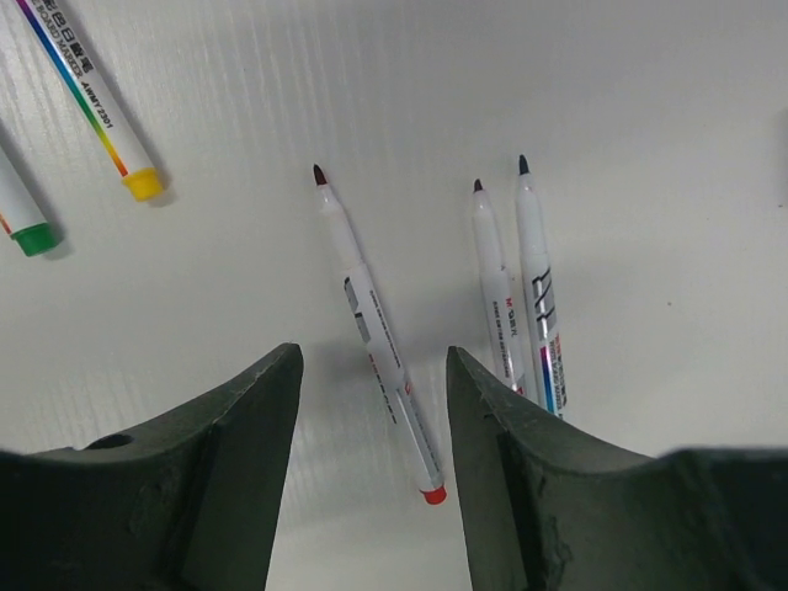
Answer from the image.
To get the green cap at (37,239) over to the thin white pen at (395,384), would it have to go right or left in the image?
A) left B) right
B
Direction in the image for moving the thin white pen at (395,384) to the green cap at (37,239)? Pick up or down.
A) up B) down
A
i'm wondering: would 6 cm forward leave the fingertips short of the green cap at (37,239)?
A) Yes B) No
B
